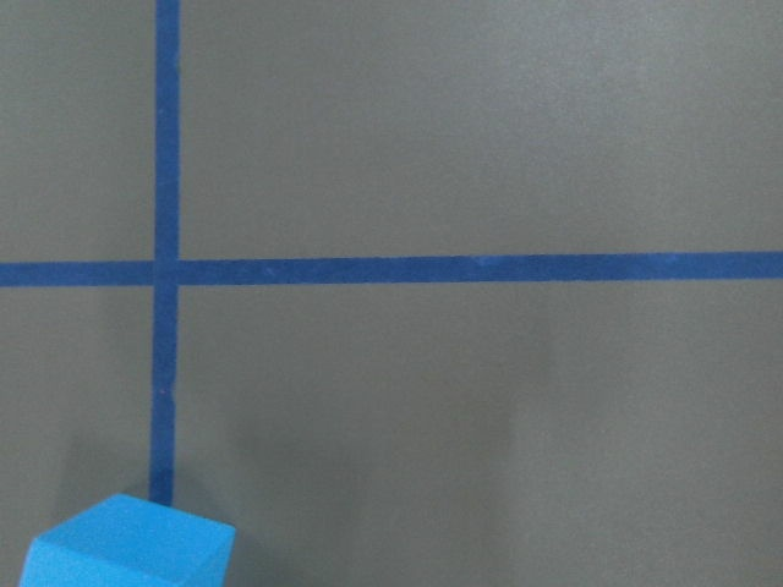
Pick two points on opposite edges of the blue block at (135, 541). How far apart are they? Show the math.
Real span ≈ 6.5 cm
Opposite edges: (33, 541), (233, 541)
Span in pixels = 233 - 33 = 200 px
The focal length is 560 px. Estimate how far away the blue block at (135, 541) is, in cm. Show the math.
Distance from the camera = focal length × real span / span in pixels = 560 × 6.5 / 200 = 18.2 cm
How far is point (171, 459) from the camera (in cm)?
22.3
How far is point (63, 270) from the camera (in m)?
0.230
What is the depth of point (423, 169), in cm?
21.8
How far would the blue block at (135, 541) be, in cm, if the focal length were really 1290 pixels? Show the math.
Distance from the camera = focal length × real span / span in pixels = 1290 × 6.5 / 200 = 41.9 cm
